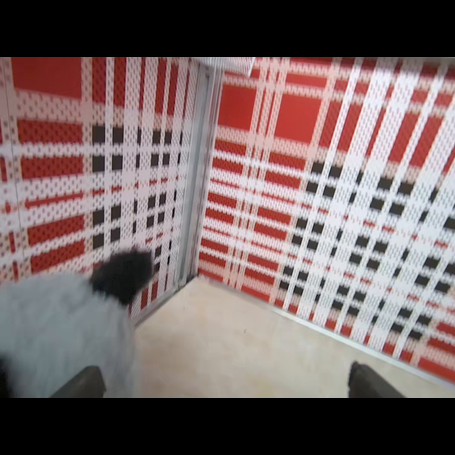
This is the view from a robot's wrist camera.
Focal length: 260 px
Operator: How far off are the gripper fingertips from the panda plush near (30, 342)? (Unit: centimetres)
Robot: 8.2 centimeters.
